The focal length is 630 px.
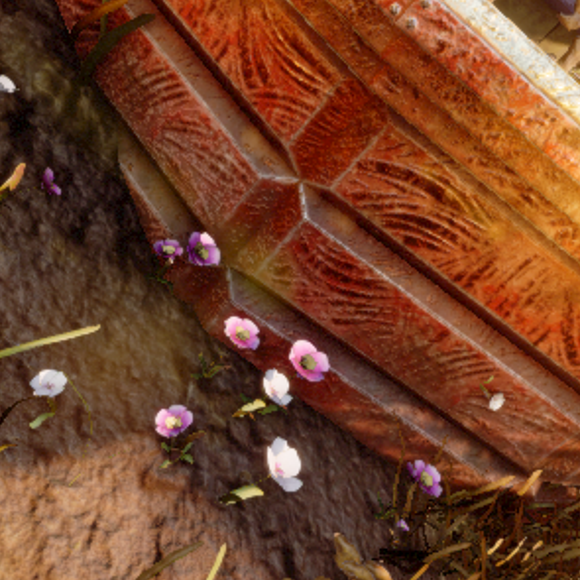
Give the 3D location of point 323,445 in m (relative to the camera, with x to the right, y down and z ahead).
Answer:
(0.17, 0.67, 2.96)

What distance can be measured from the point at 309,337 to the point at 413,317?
1.61ft

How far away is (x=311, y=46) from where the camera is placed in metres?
2.31

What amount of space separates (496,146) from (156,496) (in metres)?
1.62

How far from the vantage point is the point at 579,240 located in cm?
220

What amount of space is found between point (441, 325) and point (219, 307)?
97cm

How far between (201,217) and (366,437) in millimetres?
1300

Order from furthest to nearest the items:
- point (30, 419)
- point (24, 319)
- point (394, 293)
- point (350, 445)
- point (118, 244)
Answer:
point (350, 445), point (118, 244), point (394, 293), point (24, 319), point (30, 419)

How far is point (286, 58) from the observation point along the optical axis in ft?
7.83

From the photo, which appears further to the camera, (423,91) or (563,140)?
(423,91)

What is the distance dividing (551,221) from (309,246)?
97 centimetres

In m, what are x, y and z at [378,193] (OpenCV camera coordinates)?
(0.35, -0.38, 2.42)

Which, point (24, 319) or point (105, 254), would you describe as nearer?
point (24, 319)

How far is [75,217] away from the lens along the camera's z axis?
2.76 m

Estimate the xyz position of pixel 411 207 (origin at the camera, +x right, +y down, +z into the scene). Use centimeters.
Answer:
(49, -33, 242)

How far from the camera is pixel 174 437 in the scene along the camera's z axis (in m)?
2.38

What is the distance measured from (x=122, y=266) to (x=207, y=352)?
514 millimetres

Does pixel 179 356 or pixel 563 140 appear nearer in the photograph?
pixel 563 140

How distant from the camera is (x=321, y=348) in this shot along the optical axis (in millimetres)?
2922

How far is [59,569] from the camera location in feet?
6.54

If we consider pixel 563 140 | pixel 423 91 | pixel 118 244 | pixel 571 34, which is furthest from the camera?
pixel 571 34

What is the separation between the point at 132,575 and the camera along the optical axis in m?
2.10

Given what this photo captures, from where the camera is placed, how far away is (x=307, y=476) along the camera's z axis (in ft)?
9.11
